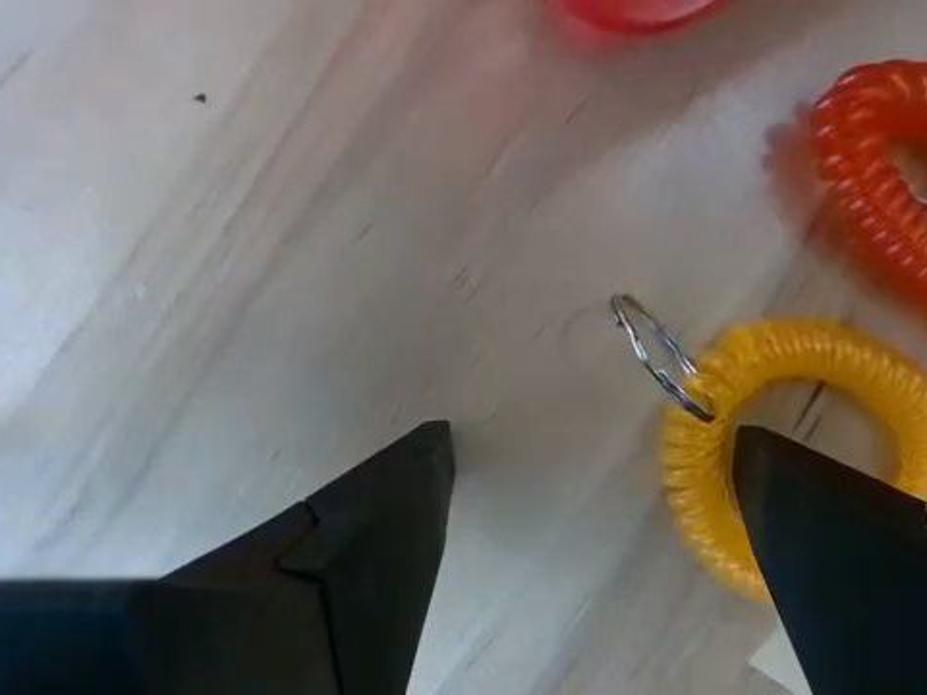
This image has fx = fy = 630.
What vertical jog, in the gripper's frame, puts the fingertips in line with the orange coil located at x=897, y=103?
2.3 in up.
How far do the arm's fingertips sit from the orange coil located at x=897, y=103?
2.9 in.
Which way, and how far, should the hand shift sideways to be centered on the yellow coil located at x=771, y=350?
1.1 in right.
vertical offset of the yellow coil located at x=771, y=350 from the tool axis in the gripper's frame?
0.8 in up.
